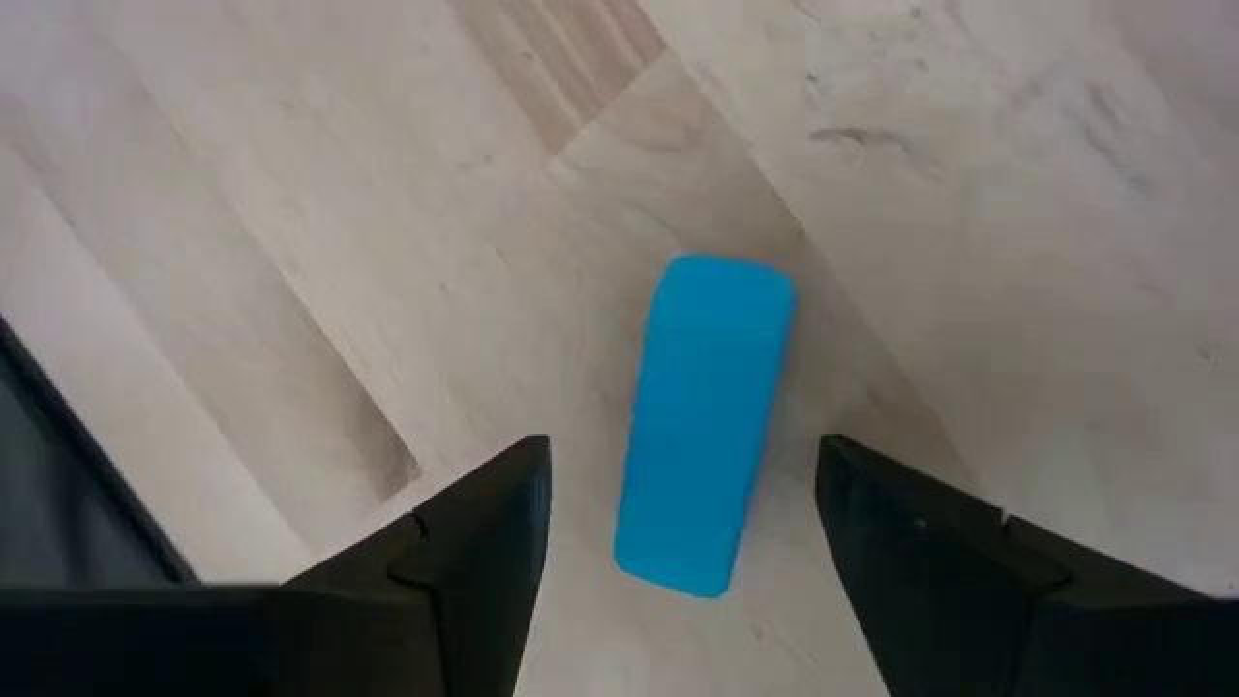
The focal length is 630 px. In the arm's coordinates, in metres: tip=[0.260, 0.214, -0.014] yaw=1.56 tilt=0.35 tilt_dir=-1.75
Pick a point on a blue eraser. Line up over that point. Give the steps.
Blue eraser: at (705, 421)
Going straight down, the gripper lands at: (687, 458)
Gap right in the image ≈ 0.005 m
Gap up in the image ≈ 0.011 m
Image right, in the arm's axes = (cos(yaw), sin(yaw)) = (cos(1.56), sin(1.56)) = (0.011, 1.000)
Image up, in the arm's axes = (-sin(yaw), cos(yaw)) = (-1.000, 0.011)
Move = gap right · image right + gap up · image up = 0.005 · (0.011, 1.000) + 0.011 · (-1.000, 0.011) = (-0.011, 0.005) m
New position = tip + move = (0.260, 0.214) + (-0.011, 0.005) = (0.249, 0.219) m
Length of the move = √((-0.011)² + 0.005²) = 0.012 m
Already lined up (within 0.02 m)? 0.012 < 0.02, so yes
